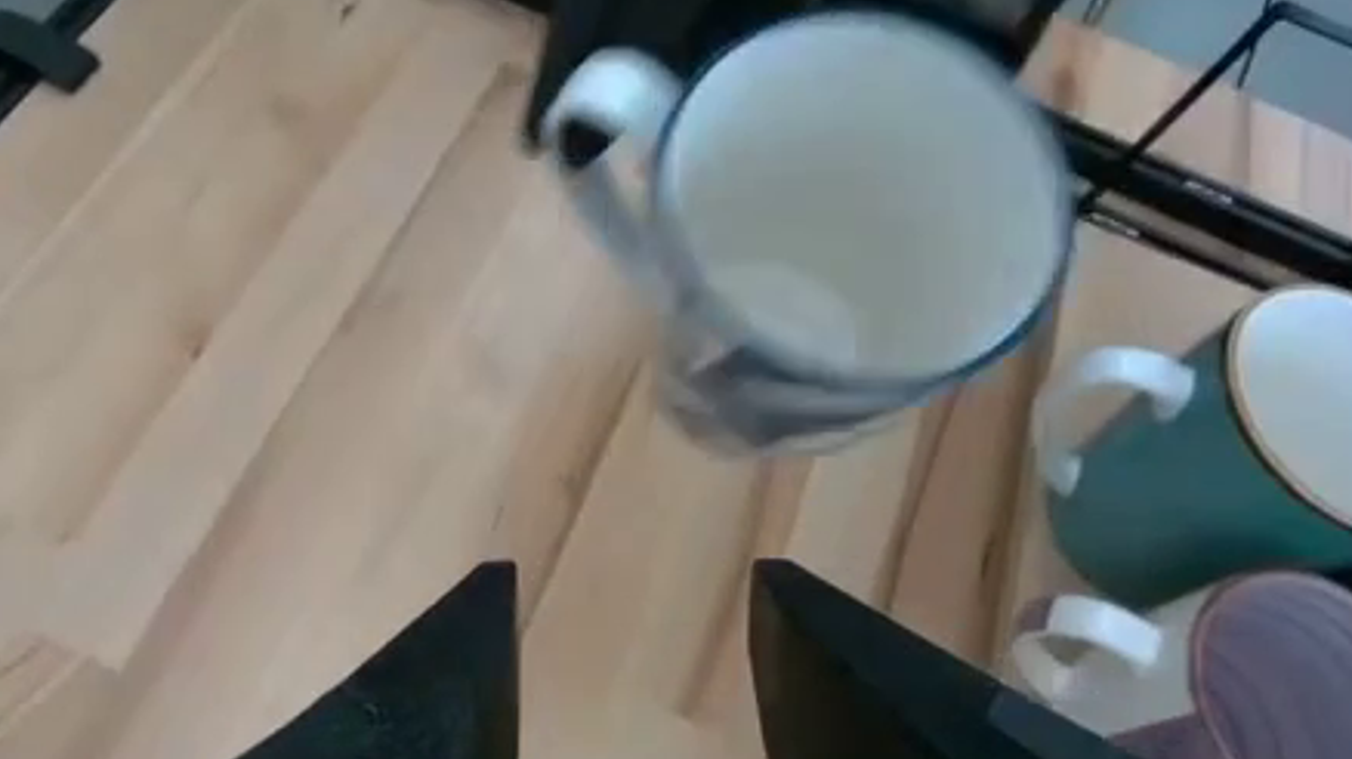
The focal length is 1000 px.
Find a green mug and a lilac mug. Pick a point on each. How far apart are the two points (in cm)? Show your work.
Green mug: pixel (1288, 452), depth ≈ 31.7 cm
Lilac mug: pixel (1260, 683), depth ≈ 29.8 cm
Difference in the image plane ≈ 7.3 cm
Depth difference = 31.7 - 29.8 = 1.9 cm
Total distance = √(difference in the image plane² + depth difference²) = √(7.3² + 1.9²) = 7.5 cm
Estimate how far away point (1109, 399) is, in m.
0.401
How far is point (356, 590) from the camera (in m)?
0.418
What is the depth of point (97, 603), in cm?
40.0
